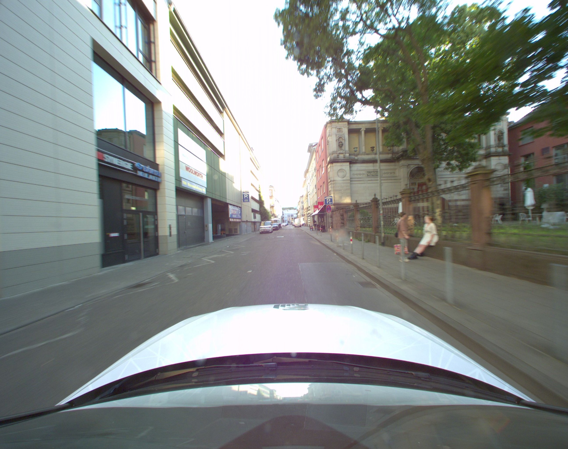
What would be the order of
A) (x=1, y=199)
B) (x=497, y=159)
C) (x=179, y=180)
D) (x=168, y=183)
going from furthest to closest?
(x=497, y=159) → (x=179, y=180) → (x=168, y=183) → (x=1, y=199)

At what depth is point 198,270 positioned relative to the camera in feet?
24.1

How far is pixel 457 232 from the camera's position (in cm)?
650

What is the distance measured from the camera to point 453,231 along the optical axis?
21.4ft

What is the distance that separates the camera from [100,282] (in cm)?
629

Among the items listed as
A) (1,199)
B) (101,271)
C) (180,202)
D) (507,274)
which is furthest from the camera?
(180,202)

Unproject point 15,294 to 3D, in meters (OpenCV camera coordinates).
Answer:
(-6.61, 1.71, 5.16)

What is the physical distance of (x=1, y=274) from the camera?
508cm

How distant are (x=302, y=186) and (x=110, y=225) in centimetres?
6473

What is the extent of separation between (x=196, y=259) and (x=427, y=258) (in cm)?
955

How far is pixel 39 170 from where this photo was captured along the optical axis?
5858 millimetres

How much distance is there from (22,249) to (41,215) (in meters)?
0.99

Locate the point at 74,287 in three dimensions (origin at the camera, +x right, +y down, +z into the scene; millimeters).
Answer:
(-5821, 1737, 5797)

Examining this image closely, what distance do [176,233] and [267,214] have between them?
37.5 m

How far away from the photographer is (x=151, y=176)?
1085 cm

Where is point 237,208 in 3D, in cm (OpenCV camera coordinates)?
(-682, -198, 2869)

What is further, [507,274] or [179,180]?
[179,180]

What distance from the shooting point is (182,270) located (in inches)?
309

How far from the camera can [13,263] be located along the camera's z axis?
524cm

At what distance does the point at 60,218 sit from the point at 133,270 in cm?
264

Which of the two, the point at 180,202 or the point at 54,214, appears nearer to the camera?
the point at 54,214

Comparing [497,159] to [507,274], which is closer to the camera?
[507,274]

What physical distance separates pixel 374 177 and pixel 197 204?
1946 centimetres
